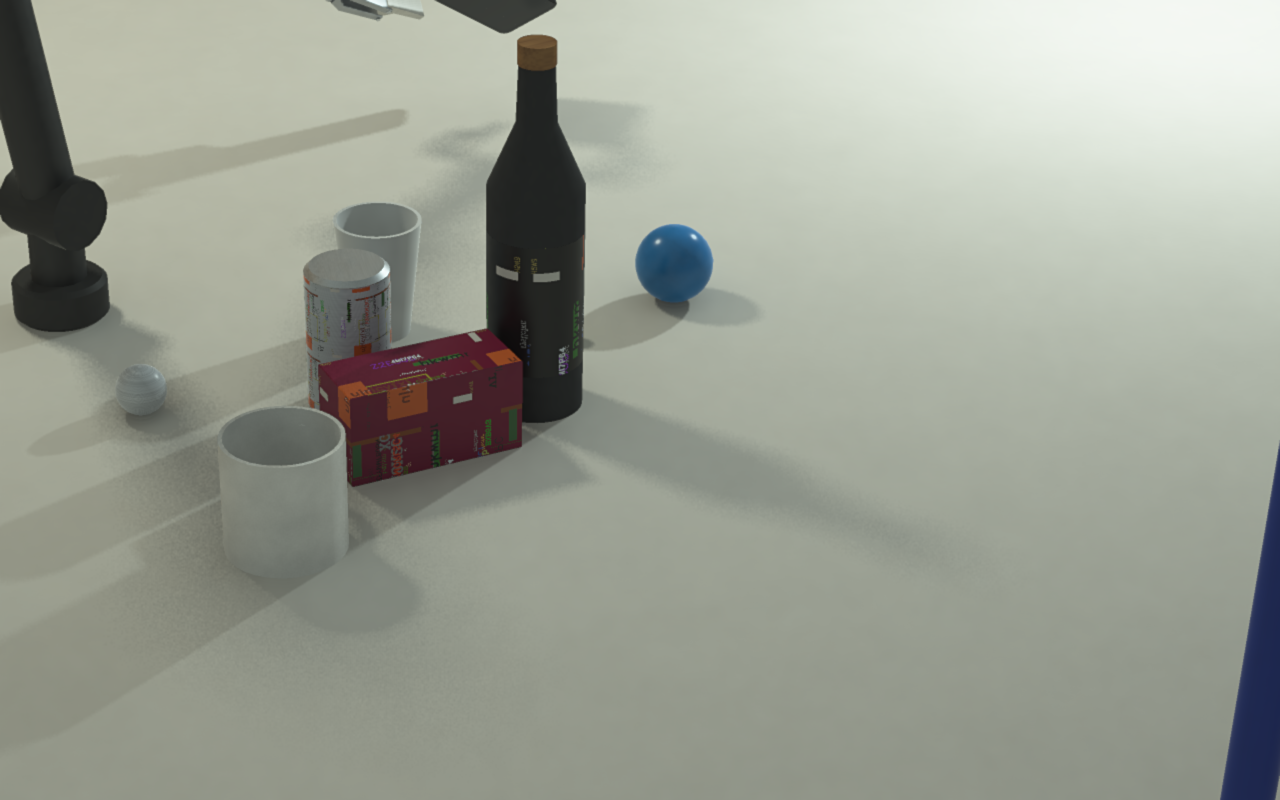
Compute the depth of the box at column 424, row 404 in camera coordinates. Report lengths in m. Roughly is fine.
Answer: roughly 1.9 meters
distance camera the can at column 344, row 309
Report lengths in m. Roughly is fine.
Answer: roughly 2.0 meters
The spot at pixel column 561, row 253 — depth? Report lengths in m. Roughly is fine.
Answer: roughly 1.9 meters
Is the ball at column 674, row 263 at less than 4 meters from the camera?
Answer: yes
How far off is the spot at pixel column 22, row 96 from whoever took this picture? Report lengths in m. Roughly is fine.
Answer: roughly 2.0 meters
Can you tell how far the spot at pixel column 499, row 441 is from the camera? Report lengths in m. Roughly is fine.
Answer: roughly 2.0 meters
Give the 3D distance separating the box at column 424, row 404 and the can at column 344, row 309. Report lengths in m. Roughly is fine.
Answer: roughly 0.1 meters
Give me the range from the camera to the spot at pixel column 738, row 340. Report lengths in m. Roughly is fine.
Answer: roughly 2.1 meters
